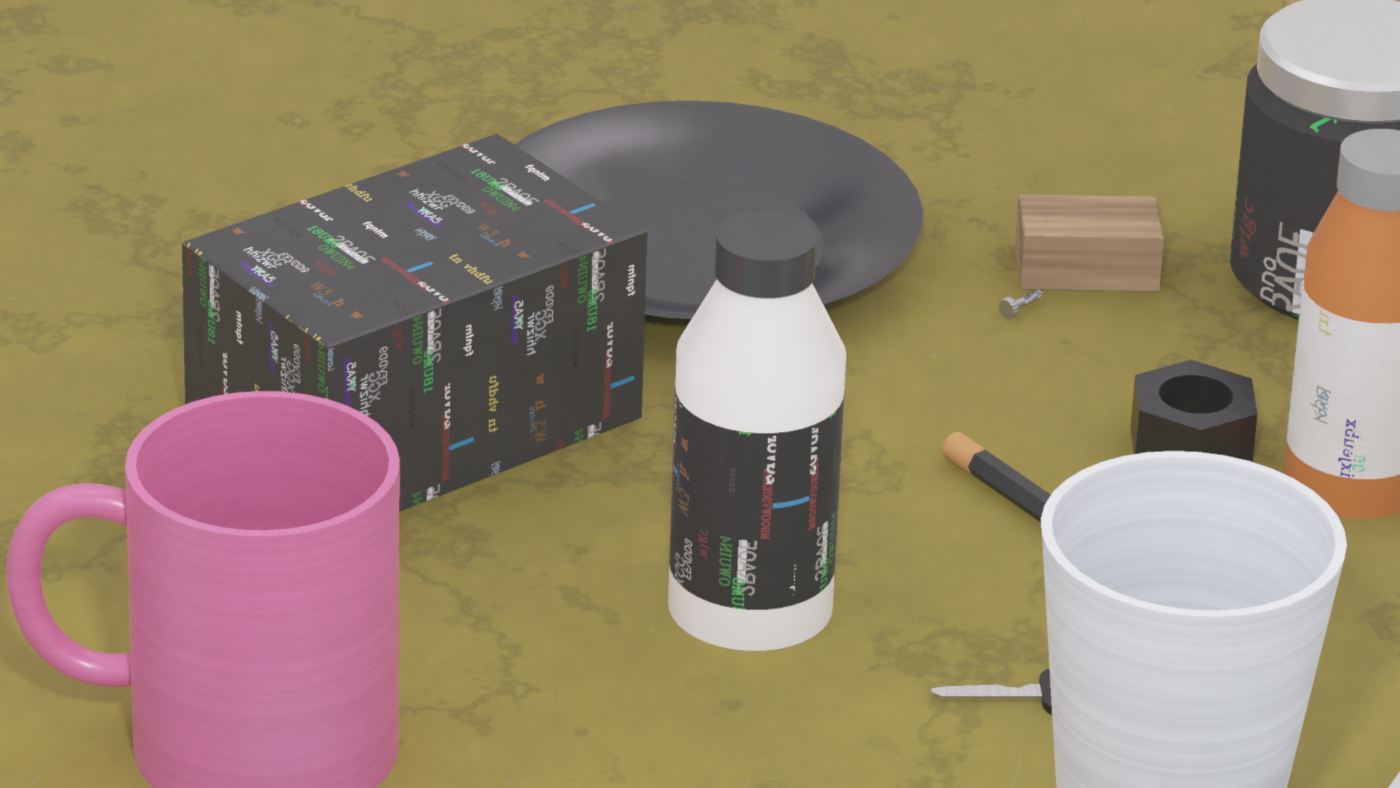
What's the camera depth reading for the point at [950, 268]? ~186 centimetres
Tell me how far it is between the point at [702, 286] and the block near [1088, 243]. ~13 centimetres
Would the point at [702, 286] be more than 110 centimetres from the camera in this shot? yes
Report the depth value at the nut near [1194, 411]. ~177 centimetres
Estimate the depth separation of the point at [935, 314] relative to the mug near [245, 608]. ~30 centimetres
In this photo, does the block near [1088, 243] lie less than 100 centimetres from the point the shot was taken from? no
